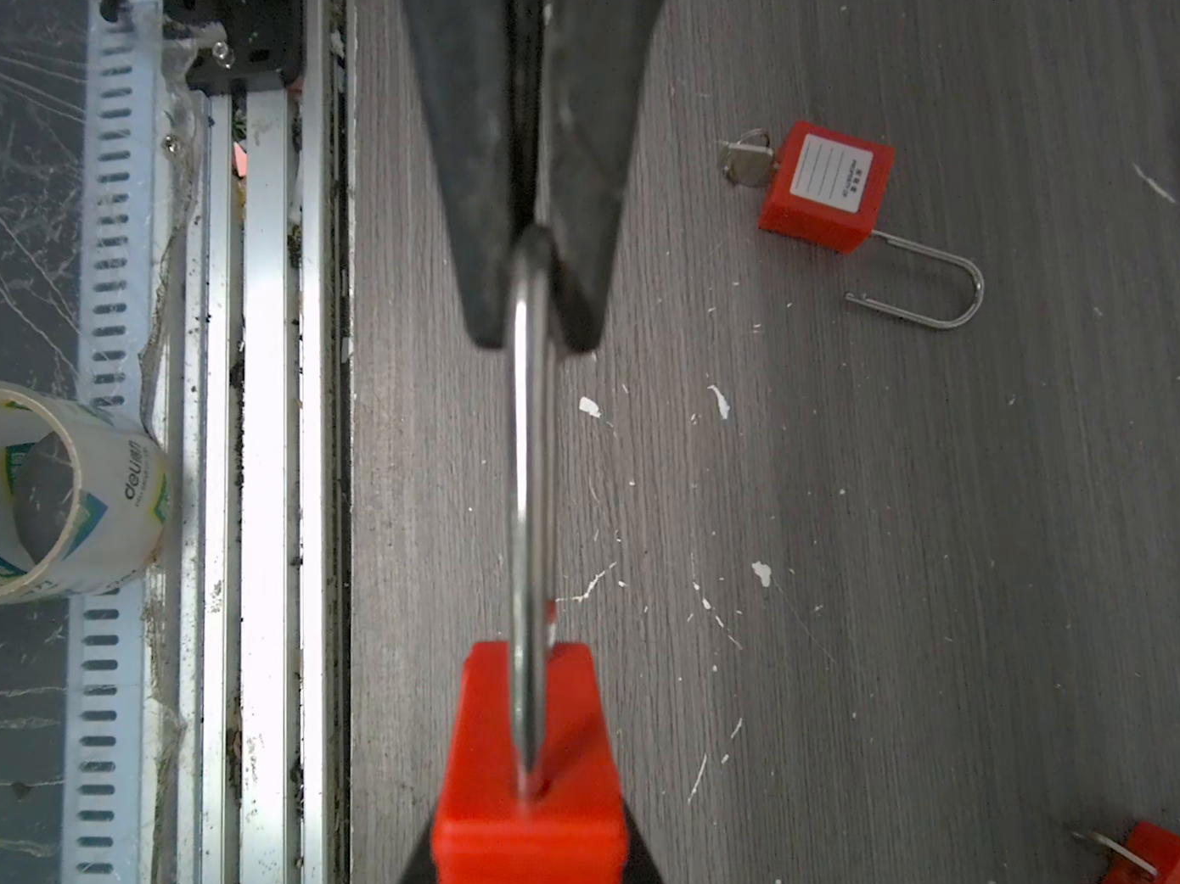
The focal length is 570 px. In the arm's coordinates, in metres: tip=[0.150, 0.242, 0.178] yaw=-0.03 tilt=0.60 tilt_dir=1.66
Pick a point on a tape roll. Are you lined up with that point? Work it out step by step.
Tape roll: at (24, 497)
Spot straight below the gripper: (522, 817)
Gap right in the image: about -0.259 m
Gap up in the image: about 0.074 m
Image right, in the arm's axes = (cos(yaw), sin(yaw)) = (cos(-0.03), sin(-0.03)) = (1.000, -0.030)
Image up, in the arm's axes = (-sin(yaw), cos(yaw)) = (0.030, 1.000)
Move = gap right * image right + gap up * image up = -0.259 * (1.000, -0.030) + 0.074 * (0.030, 1.000) = (-0.257, 0.082) m
New position = tip + move = (0.150, 0.242) + (-0.257, 0.082) = (-0.107, 0.324) m
Length of the move = sqrt((-0.257)^2 + 0.082^2) = 0.270 m
Lined up (within 0.02 m)? 0.270 >= 0.02, so no
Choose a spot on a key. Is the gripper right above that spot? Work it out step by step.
Key: at (747, 163)
Spot straight below the gripper: (522, 817)
Gap right in the image: about 0.095 m
Gap up in the image: about 0.215 m
Image right, in the arm's axes = (cos(yaw), sin(yaw)) = (cos(-0.03), sin(-0.03)) = (1.000, -0.030)
Image up, in the arm's axes = (-sin(yaw), cos(yaw)) = (0.030, 1.000)
Move = gap right * image right + gap up * image up = 0.095 * (1.000, -0.030) + 0.215 * (0.030, 1.000) = (0.101, 0.212) m
New position = tip + move = (0.150, 0.242) + (0.101, 0.212) = (0.251, 0.454) m
Length of the move = sqrt(0.101^2 + 0.212^2) = 0.235 m
Lined up (within 0.02 m)? 0.235 >= 0.02, so no
